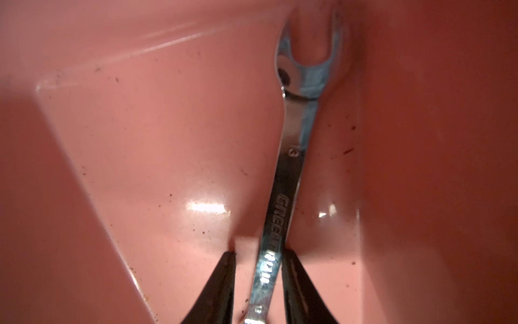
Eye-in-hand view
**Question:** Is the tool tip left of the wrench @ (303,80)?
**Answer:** Yes.

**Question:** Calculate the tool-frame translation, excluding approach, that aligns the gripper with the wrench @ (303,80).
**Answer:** You'd move 1.7cm to the right and 8.2cm up.

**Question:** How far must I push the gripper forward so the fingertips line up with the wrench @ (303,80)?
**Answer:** Looks like 1.2cm.

